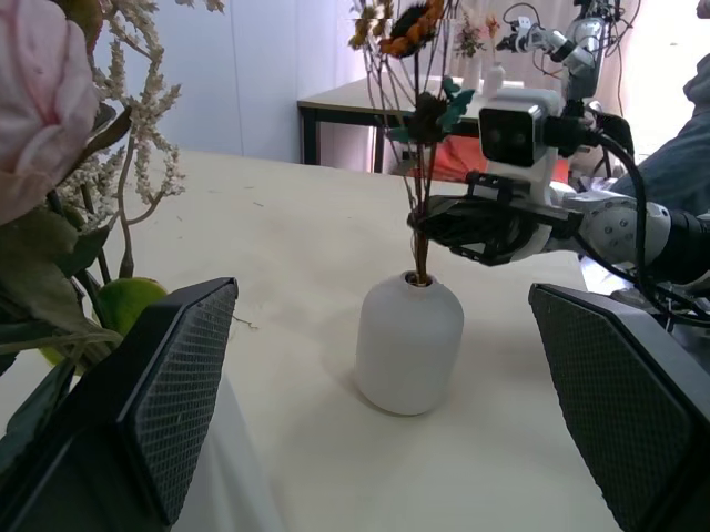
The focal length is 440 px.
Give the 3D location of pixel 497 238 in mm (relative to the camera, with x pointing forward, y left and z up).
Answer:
(297, -97, 20)

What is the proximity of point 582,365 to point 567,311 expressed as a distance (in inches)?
0.47

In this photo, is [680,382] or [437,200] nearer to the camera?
[680,382]

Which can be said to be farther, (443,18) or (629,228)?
(629,228)

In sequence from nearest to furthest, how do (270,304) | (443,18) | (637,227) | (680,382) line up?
(680,382) → (443,18) → (637,227) → (270,304)

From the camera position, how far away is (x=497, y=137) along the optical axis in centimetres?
28.5

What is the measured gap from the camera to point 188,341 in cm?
7.4

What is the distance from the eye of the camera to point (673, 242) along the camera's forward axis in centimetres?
33.9

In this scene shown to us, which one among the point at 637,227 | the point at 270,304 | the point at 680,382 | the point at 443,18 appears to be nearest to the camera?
the point at 680,382

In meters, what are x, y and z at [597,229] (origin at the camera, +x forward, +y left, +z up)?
(0.337, -0.187, 0.030)

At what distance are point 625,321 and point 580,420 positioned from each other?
21mm

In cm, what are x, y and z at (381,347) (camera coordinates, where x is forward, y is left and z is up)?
(29.5, -1.8, -5.3)

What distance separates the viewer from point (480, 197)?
30.0 cm

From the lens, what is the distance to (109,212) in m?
0.115

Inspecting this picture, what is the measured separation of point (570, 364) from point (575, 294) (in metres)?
0.015

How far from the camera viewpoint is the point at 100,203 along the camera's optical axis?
0.117 meters

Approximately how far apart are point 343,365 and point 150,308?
0.301m

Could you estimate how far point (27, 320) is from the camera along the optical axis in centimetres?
7.7

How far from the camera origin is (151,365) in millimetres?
64

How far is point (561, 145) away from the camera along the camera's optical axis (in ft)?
0.877

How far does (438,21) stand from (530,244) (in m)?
0.159

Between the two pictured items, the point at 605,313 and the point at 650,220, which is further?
the point at 650,220

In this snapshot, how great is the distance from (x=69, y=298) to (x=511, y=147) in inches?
10.57
